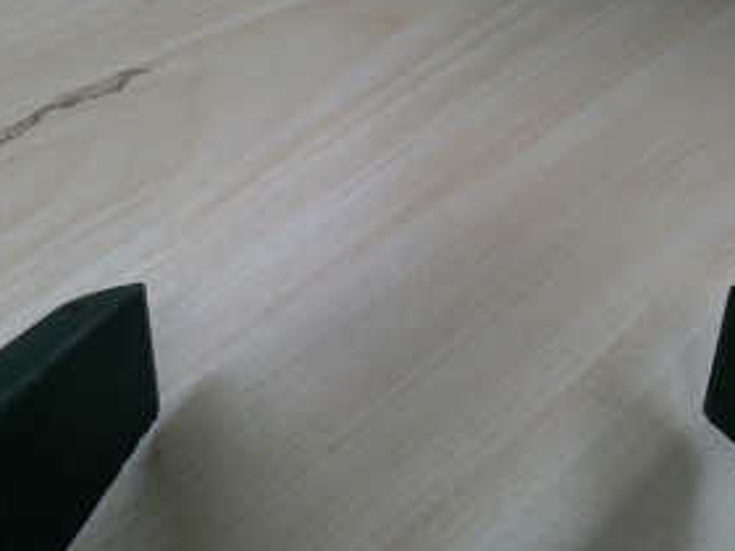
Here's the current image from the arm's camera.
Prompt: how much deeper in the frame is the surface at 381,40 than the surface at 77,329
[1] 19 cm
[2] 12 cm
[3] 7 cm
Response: 3

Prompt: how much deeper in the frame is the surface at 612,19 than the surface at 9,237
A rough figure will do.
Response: 3 cm

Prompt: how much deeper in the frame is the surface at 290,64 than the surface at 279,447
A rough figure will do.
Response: 4 cm

